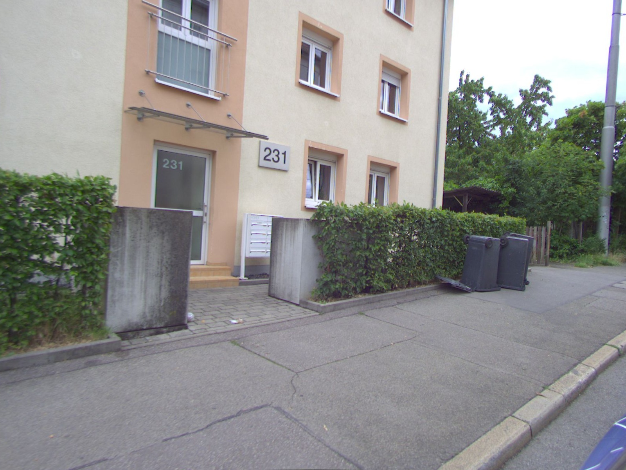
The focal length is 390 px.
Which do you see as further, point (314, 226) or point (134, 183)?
point (134, 183)

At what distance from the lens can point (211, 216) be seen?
7421mm

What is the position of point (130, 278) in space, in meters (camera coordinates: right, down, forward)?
(-1.87, 0.43, 3.99)

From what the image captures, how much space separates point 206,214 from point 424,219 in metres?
4.05

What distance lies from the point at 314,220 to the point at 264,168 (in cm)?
259

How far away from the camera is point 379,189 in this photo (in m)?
11.3

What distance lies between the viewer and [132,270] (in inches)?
158

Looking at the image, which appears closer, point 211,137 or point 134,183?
point 134,183

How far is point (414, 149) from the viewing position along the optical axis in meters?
11.3

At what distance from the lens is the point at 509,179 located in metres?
15.3

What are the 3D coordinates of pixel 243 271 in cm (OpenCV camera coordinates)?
(-135, 68, 750)

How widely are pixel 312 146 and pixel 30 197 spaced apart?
247 inches

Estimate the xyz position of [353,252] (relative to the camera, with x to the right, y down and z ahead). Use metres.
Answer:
(0.61, 0.25, 5.93)

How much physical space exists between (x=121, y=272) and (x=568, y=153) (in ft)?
50.2

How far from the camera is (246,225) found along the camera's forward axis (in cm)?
744

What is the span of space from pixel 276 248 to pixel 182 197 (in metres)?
2.12

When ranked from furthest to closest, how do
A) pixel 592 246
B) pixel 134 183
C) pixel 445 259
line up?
pixel 592 246 → pixel 445 259 → pixel 134 183

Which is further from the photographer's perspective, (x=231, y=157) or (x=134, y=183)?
(x=231, y=157)

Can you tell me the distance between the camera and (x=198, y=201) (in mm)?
7828

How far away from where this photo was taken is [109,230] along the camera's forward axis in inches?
149

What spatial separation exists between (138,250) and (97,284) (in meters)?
0.50

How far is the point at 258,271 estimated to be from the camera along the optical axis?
26.5 ft

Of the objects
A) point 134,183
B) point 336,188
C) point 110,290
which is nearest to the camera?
point 110,290
